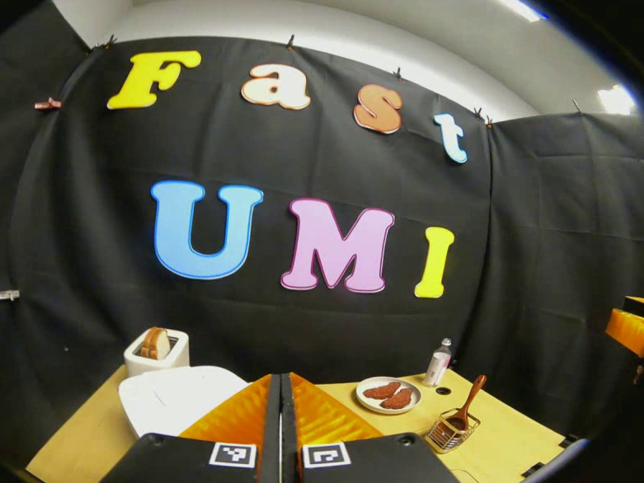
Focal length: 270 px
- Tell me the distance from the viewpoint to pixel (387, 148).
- It's 87.8 centimeters away.
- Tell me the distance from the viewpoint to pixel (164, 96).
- It's 61.2 centimeters away.
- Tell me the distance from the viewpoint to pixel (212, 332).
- It's 69.2 centimeters away.
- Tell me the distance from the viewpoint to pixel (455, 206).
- It's 97.8 centimeters away.
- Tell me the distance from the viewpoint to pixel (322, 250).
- It's 79.7 centimeters away.
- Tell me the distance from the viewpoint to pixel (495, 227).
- It's 105.1 centimeters away.
